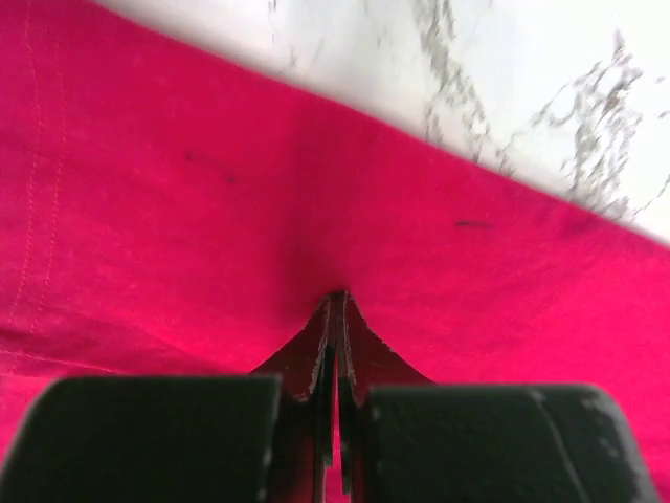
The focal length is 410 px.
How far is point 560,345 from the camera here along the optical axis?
170mm

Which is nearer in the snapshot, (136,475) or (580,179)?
(136,475)

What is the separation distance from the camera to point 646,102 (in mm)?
136

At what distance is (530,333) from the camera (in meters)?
0.17

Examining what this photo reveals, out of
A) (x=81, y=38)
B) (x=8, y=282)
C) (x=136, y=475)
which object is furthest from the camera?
(x=8, y=282)

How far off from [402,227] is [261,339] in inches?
2.60

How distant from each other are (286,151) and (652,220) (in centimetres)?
13.9

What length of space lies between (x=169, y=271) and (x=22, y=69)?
6.9 cm

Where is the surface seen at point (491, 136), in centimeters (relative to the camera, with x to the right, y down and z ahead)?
(5.0, -3.8, 13.5)

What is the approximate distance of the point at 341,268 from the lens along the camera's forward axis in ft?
0.48

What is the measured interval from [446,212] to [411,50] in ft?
0.17

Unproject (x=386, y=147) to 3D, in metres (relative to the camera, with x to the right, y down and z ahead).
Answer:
(0.015, -0.034, 0.131)

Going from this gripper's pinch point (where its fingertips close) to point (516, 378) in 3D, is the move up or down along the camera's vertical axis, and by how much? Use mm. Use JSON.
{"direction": "down", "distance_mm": 36}

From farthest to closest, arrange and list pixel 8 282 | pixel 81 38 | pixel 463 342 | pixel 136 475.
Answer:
pixel 463 342, pixel 8 282, pixel 81 38, pixel 136 475

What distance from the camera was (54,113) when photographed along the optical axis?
117 mm

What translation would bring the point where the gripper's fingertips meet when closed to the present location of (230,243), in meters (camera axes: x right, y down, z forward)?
(-0.035, -0.022, -0.011)

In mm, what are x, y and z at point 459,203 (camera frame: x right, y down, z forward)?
(40, -17, 140)

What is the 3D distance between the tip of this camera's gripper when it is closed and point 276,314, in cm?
2.2

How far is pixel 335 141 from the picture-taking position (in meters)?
0.13

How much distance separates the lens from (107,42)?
0.11m

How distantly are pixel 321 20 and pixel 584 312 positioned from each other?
0.14 metres

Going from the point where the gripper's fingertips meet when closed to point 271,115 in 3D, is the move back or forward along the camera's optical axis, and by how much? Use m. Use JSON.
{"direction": "back", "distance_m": 0.026}

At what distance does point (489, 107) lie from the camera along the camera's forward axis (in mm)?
132

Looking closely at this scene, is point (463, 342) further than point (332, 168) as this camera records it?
Yes

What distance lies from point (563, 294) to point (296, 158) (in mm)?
115

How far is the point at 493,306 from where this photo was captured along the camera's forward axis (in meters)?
0.16
